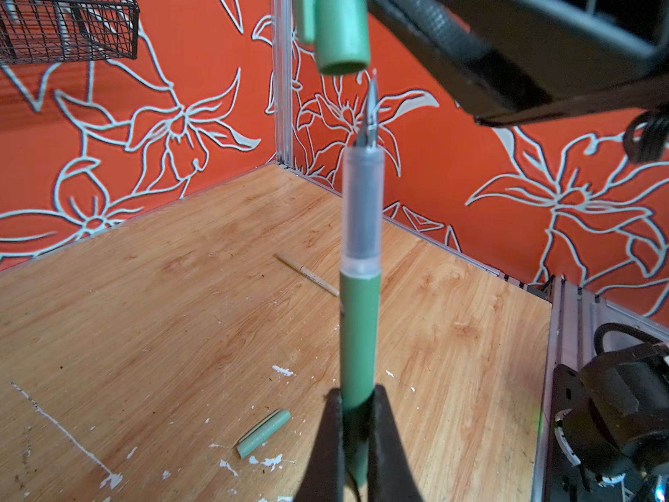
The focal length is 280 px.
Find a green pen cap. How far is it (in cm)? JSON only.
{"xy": [342, 39], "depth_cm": 6.1}
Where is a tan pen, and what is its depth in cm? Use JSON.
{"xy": [308, 275], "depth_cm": 47.7}
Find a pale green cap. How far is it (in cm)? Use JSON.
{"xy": [264, 434], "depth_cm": 29.9}
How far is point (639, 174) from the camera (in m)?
0.434
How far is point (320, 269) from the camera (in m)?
0.497
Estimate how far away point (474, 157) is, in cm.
55.5
